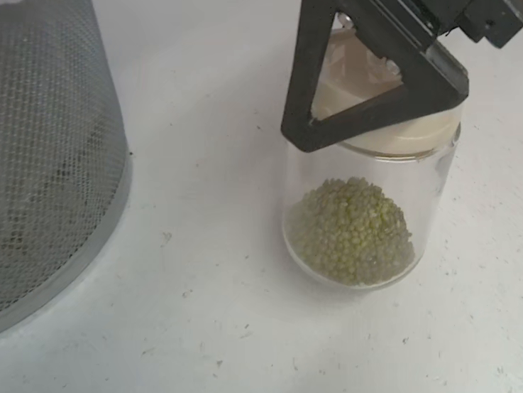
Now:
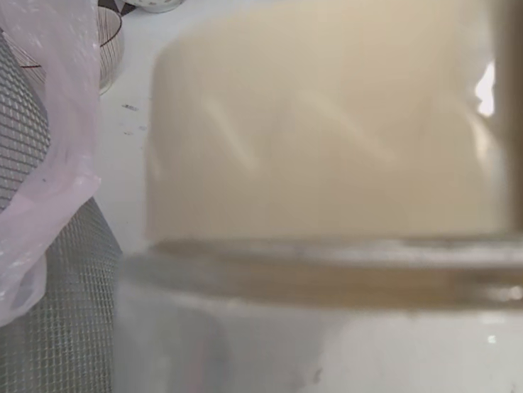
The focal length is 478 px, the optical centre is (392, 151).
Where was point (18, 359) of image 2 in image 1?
out of view
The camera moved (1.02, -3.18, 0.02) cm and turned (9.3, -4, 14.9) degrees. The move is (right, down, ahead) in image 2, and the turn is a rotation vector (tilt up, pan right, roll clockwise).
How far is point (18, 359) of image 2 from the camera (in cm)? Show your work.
Match in image 1: out of view, so can't triangulate
Depth ~ 18.3 cm
